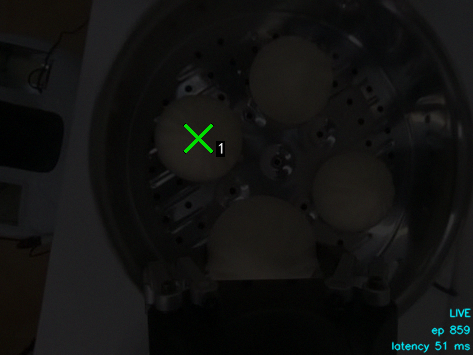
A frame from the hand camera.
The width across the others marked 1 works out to 7.3 cm.
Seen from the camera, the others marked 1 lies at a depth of 25.8 cm.
